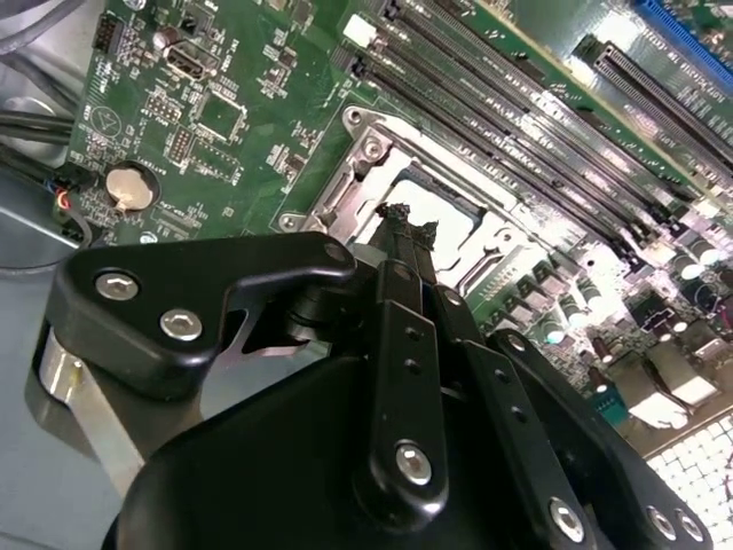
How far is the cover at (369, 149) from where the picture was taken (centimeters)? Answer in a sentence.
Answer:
The range from the camera to the cover at (369, 149) is 17.8 centimeters.
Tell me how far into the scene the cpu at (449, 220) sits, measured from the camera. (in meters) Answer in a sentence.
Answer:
The cpu at (449, 220) appears at a camera distance of 0.192 meters.
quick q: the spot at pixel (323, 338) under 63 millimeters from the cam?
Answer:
no
